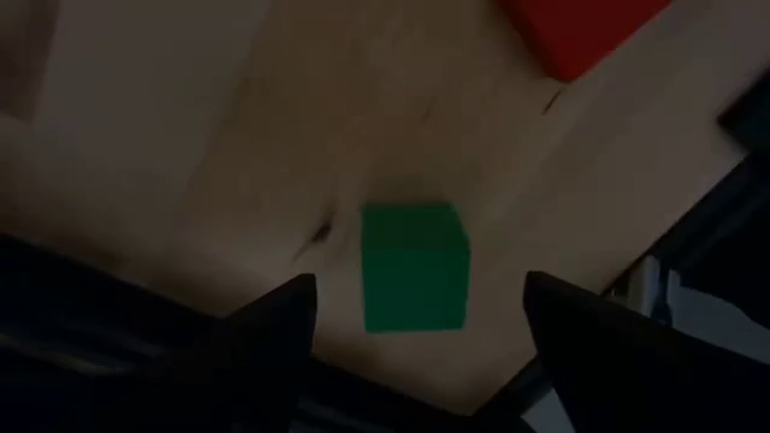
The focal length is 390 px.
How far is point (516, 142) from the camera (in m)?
0.121
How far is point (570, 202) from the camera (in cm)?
13.2
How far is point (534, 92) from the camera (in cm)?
11.4
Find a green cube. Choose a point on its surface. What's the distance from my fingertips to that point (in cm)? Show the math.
Where the fingertips would meet: at (424, 288), depth ~ 11.0 cm
Green cube: at (414, 265), depth ~ 10.5 cm
Ahead = object depth - fingertip depth = 10.5 - 11.0 = -0.5 cm
Right of the fingertips ~ -0.3 cm
Down from the fingertips ~ -0.7 cm
Total distance = sqrt(ahead**2 + right**2 + down**2) = sqrt((-0.5)**2 + (-0.3)**2 + (-0.7)**2) = 0.9 cm
